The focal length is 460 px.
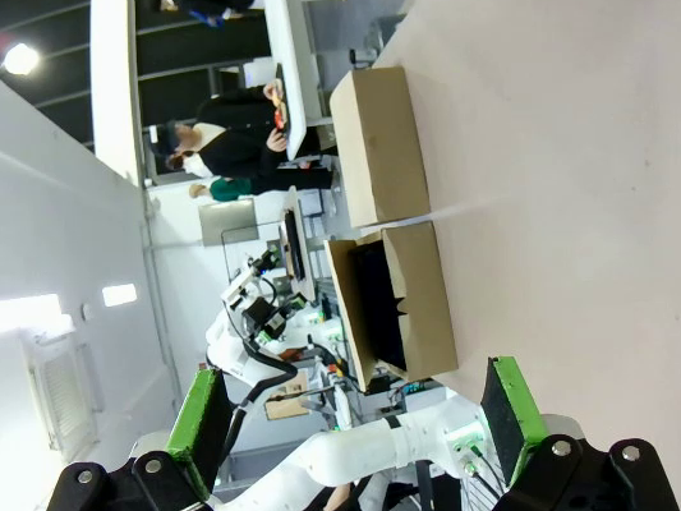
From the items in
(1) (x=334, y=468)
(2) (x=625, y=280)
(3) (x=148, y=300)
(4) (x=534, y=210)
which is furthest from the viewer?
(3) (x=148, y=300)

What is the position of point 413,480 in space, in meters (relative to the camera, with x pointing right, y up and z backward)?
(0.463, -1.410, -2.679)

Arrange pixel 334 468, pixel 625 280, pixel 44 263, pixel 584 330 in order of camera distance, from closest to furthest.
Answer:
1. pixel 625 280
2. pixel 584 330
3. pixel 334 468
4. pixel 44 263

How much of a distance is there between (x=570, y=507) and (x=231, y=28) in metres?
6.36

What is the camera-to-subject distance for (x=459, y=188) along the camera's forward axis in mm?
604

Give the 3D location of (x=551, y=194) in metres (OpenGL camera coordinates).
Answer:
(0.202, 0.058, -0.414)

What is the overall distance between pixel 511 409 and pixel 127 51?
592.8 centimetres

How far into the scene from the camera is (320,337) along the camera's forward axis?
7.989 feet

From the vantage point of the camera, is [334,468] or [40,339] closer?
[334,468]

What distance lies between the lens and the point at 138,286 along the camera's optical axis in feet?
16.15

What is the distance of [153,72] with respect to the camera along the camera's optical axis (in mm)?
5268

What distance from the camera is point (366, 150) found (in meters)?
0.69

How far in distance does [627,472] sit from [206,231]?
5.93 m

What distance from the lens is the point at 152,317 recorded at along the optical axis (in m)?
5.29

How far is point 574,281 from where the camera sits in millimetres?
399

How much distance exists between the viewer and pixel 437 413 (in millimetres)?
960

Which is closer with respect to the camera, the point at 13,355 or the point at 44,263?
the point at 13,355

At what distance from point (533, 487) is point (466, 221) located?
54.2 cm

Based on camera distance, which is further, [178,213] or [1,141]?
[178,213]

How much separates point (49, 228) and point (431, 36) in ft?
10.43

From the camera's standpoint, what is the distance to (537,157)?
1.396ft

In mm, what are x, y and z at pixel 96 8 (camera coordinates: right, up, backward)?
(-3006, 3078, -4682)

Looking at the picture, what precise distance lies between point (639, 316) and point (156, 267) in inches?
230.23
